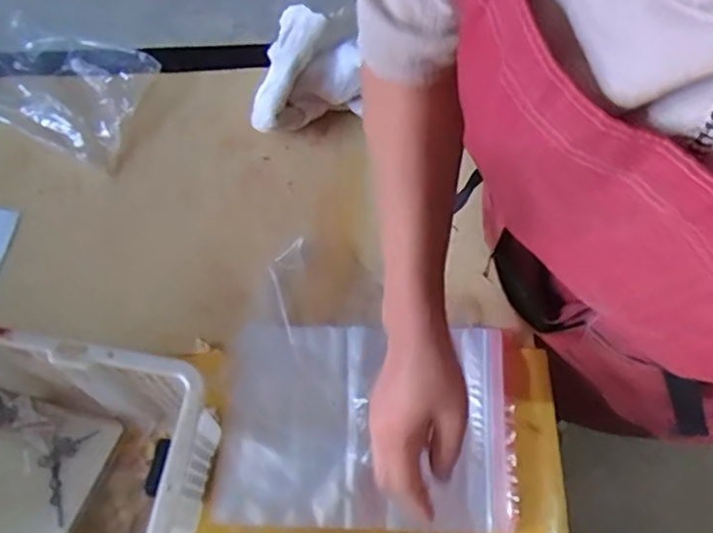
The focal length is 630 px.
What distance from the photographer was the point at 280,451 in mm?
625

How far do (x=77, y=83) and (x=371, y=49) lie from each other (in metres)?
0.541

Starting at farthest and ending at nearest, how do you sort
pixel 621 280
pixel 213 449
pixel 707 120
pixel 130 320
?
pixel 130 320 > pixel 213 449 > pixel 621 280 > pixel 707 120

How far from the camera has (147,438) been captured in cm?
64.5

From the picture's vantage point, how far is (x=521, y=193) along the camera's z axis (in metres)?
0.361

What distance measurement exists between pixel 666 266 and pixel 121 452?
542 mm

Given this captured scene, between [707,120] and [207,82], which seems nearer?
[707,120]

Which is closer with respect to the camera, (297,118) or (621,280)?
(621,280)

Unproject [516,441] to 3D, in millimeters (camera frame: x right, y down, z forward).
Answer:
(158, 173, 627)

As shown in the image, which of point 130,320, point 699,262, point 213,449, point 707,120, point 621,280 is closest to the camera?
point 707,120

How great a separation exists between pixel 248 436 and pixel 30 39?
2.049ft

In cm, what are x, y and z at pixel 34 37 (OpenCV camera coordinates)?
(-44.3, -31.5, 86.7)

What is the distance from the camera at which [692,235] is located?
0.267m

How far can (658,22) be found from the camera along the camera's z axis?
0.746 feet

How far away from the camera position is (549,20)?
269 mm

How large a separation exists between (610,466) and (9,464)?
1039 mm

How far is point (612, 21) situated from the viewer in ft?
0.801

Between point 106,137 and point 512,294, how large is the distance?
553mm

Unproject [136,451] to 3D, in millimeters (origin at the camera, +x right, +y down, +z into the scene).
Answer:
(-223, 188, 637)

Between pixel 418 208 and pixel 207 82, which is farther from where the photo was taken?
pixel 207 82

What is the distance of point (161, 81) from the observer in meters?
0.830

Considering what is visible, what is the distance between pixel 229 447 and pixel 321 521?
11.8 centimetres

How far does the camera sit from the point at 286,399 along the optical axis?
646 millimetres
